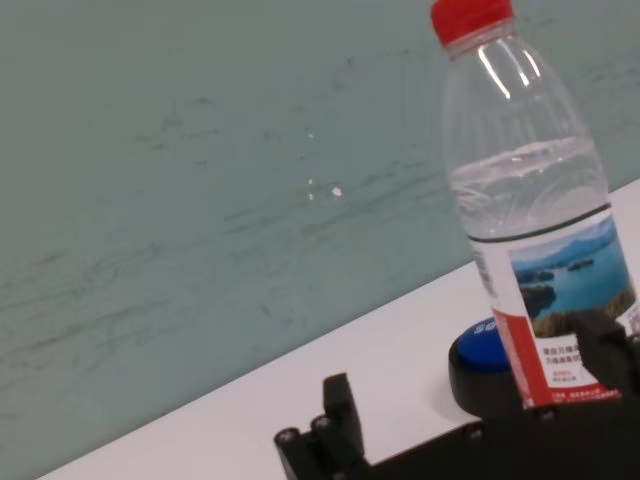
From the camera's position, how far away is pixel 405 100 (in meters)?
0.589

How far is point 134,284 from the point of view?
51.1 centimetres

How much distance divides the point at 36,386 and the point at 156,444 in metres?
0.110

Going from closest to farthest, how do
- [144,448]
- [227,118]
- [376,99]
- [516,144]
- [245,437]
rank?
[516,144]
[245,437]
[144,448]
[227,118]
[376,99]

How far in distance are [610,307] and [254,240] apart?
35.0 cm

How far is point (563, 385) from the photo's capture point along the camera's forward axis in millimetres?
262

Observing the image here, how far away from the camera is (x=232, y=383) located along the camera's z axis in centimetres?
54.2

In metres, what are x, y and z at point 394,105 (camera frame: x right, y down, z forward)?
(0.065, -0.142, 0.585)

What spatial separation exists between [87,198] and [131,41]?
0.434 feet

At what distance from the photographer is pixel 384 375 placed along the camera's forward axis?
455mm

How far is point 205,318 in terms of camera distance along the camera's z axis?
0.537 meters

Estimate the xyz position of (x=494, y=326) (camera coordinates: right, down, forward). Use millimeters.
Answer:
(103, 47, 373)

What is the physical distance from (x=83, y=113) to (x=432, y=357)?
33.5 centimetres

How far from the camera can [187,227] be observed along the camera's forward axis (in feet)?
1.717

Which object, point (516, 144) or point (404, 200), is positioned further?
point (404, 200)

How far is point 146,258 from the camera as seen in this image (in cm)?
51.3

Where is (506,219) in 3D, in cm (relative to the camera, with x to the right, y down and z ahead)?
(7.4, -1.3, 24.8)

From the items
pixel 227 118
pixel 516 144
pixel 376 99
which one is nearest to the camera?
pixel 516 144

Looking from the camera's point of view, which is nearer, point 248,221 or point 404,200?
point 248,221

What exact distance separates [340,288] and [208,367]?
0.144 m

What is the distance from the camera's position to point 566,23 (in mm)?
650

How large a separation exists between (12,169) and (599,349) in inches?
17.46
